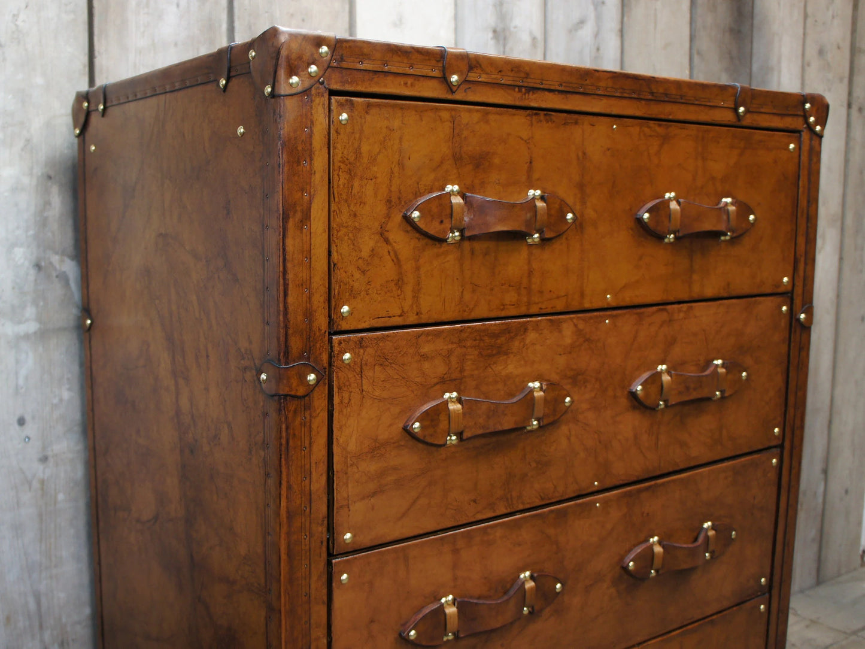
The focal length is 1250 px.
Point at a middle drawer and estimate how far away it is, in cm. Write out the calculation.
Location: (546, 427)
Edges: (336, 452), (785, 358)
Apparent size = sqrt((785 - 336)^2 + (452 - 358)^2) = 459 px
Physical size ≈ 52.6 cm
Distance = focal length * physical size / apparent size = 1250 * 52.6 / 459 = 143.2 cm
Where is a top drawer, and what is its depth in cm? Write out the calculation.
Location: (565, 173)
Edges: (334, 215), (794, 208)
Apparent size = sqrt((794 - 334)^2 + (215 - 208)^2) = 460 px
Physical size ≈ 51.6 cm
Distance = focal length * physical size / apparent size = 1250 * 51.6 / 460 = 140.2 cm
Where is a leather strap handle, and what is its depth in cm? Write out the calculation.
Location: (489, 217)
Edges: (402, 215), (575, 217)
Apparent size = sqrt((575 - 402)^2 + (217 - 215)^2) = 173 px
Physical size ≈ 18.5 cm
Distance = focal length * physical size / apparent size = 1250 * 18.5 / 173 = 133.7 cm
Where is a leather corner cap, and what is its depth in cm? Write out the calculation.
Location: (289, 60)
Edges: (250, 72), (334, 46)
Apparent size = sqrt((334 - 250)^2 + (72 - 46)^2) = 88 px
Physical size ≈ 8.6 cm
Distance = focal length * physical size / apparent size = 1250 * 8.6 / 88 = 122.2 cm
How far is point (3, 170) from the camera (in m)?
1.560
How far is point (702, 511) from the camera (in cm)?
163.5
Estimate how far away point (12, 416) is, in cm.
159.6
